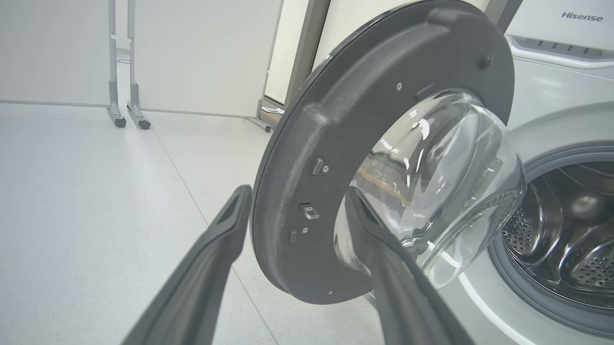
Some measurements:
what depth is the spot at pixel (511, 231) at Somewhere near 51.1 cm.
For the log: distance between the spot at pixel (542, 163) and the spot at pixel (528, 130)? Roughly 7.1 cm in a straight line.
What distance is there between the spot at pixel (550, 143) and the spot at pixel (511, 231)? roughly 20.2 cm
